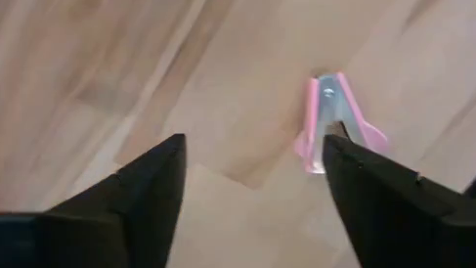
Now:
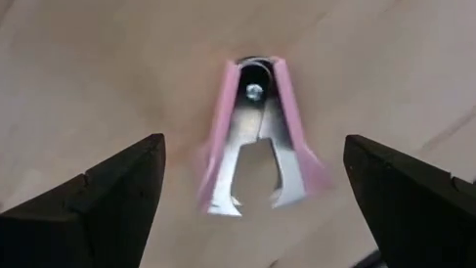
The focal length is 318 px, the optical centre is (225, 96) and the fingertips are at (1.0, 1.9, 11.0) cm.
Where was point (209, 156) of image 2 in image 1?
[308, 135]
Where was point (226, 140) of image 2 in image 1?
[318, 122]
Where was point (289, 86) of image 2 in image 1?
[348, 88]
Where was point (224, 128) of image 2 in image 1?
[316, 115]
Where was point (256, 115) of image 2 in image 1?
[332, 107]
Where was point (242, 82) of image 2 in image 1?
[322, 88]
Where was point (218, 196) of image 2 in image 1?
[316, 161]
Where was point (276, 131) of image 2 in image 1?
[345, 115]
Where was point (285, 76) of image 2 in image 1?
[345, 82]
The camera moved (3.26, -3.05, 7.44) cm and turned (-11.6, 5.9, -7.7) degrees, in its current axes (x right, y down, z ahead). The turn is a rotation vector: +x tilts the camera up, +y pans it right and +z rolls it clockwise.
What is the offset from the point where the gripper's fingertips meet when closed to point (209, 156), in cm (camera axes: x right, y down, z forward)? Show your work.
In image 1: (308, 135)
Lens distortion: small
With the camera's turn undone = (308, 135) rotated by (11.6, -5.9, 7.7) degrees = (272, 79)
Parallax in y = 79 - 156 = -77 px
Pixels from centre = 79 - 96 = -17 px
Depth = (focal length × move down - pixels from centre × move ahead) / parallax = (318 × (-3.05) - (-17) × 7.44) / (-77) = (-969.9 - (-126.48)) / (-77) = -843.42 / (-77) = 11.0 cm
Right of the camera = (x - centre x) × depth / focal length = (209 - 225) × 11.0 / 318 = -0.6 cm
Down from the camera = (y - centre y) × depth / focal length = (156 - 96) × 11.0 / 318 = 2.1 cm
Offset = (right, down, depth) - fingertips = (-0.6, 2.1, 11.0) - (1.0, 1.9, 11.0) = (-1.6, 0.2, 0.0) cm
Between the fingers? yes
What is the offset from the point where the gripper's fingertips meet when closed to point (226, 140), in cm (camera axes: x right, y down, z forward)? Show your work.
In image 1: (318, 122)
Lens distortion: small
With the camera's turn undone = (318, 122) rotated by (11.6, -5.9, 7.7) degrees = (283, 67)
Parallax in y = 67 - 140 = -73 px
Pixels from centre = 67 - 96 = -29 px
Depth = (focal length × move down - pixels from centre × move ahead) / parallax = (318 × (-3.05) - (-29) × 7.44) / (-73) = (-969.9 - (-215.76)) / (-73) = -754.14 / (-73) = 10.3 cm
Right of the camera = (x - centre x) × depth / focal length = (226 - 225) × 10.3 / 318 = 0.0 cm
Down from the camera = (y - centre y) × depth / focal length = (140 - 96) × 10.3 / 318 = 1.4 cm
Offset = (right, down, depth) - fingertips = (0.0, 1.4, 10.3) - (1.0, 1.9, 11.0) = (-1.0, -0.5, -0.7) cm
Between the fingers? yes
